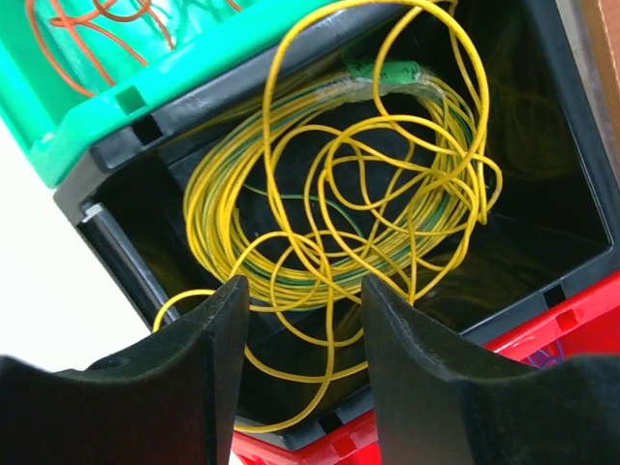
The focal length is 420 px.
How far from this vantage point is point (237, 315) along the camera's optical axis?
122 millimetres

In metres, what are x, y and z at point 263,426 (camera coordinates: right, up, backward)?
(-0.017, -0.070, -0.150)

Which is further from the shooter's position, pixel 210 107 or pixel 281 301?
pixel 281 301

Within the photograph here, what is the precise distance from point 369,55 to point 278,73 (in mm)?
48

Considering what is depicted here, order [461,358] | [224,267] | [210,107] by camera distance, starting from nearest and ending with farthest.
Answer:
[461,358]
[210,107]
[224,267]

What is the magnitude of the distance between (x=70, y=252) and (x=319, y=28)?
0.160 metres

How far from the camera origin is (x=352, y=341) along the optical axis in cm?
17.4

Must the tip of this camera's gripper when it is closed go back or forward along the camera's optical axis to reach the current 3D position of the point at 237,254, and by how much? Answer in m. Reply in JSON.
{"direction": "forward", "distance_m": 0.034}

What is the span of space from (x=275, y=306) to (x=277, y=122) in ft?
0.277

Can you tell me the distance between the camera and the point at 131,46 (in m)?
0.178

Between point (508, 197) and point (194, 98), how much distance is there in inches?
5.63

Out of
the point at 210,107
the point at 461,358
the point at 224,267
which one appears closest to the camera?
the point at 461,358

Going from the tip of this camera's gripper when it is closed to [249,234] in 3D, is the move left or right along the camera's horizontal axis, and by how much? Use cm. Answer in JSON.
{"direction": "left", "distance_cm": 2.7}

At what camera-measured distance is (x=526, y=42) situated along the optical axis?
0.434 feet

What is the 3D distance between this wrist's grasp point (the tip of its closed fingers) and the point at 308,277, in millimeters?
52

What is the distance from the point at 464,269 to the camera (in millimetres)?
181

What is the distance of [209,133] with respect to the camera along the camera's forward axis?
0.152 m

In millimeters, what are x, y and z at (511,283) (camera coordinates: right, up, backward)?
(74, -19, -154)

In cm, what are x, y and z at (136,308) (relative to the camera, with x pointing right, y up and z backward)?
(-7.2, -3.2, -17.4)

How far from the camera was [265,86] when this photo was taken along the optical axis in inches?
4.81

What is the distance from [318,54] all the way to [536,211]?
11.4 centimetres

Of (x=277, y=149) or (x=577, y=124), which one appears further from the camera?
(x=277, y=149)

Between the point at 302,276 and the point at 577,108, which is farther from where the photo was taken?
the point at 302,276

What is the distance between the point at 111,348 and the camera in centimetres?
21.4

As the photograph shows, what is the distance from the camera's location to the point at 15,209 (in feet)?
0.644

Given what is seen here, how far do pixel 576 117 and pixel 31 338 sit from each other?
25.4 centimetres

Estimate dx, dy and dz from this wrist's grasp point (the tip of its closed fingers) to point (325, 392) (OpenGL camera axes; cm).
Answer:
(0.7, -4.0, -0.2)
